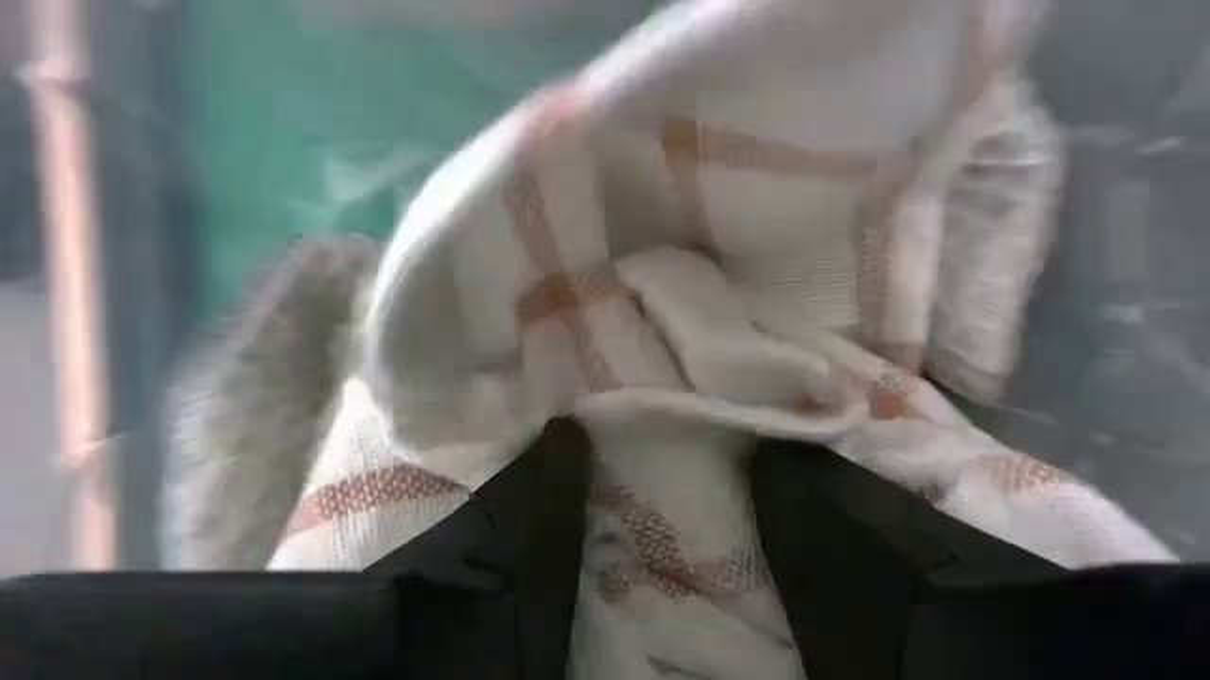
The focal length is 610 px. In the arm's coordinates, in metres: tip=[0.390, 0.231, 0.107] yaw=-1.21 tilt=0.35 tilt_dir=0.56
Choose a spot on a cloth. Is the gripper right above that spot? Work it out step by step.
Cloth: pixel (728, 242)
Where the gripper would land: (667, 452)
Offset right in the picture: about 0.011 m
Offset up in the picture: about 0.038 m
Picture right, in the arm's axes = (cos(yaw), sin(yaw)) = (cos(-1.21), sin(-1.21)) = (0.353, -0.936)
Picture up, in the arm's axes = (-sin(yaw), cos(yaw)) = (0.936, 0.353)
Move = offset right * picture right + offset up * picture up = 0.011 * (0.353, -0.936) + 0.038 * (0.936, 0.353) = (0.039, 0.003) m
New position = tip + move = (0.390, 0.231) + (0.039, 0.003) = (0.429, 0.234) m
Length of the move = sqrt(0.039^2 + 0.003^2) = 0.039 m
Lined up (within 0.02 m)? 0.039 >= 0.02, so no
